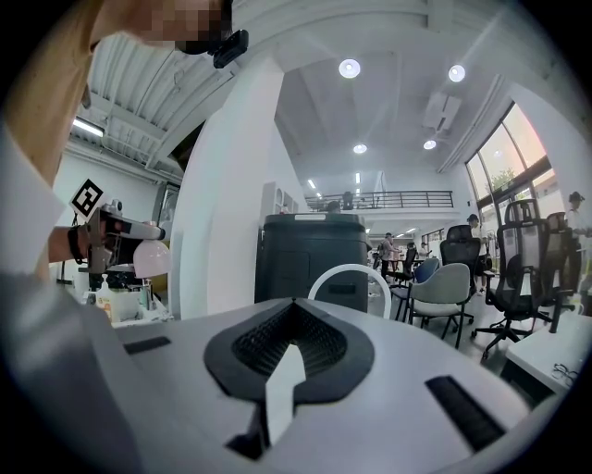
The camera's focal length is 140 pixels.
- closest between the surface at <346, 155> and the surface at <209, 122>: The surface at <209, 122>.
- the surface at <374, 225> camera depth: 15.9 feet.
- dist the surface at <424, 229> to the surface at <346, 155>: 13.4 feet.
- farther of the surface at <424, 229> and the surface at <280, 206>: The surface at <424, 229>.
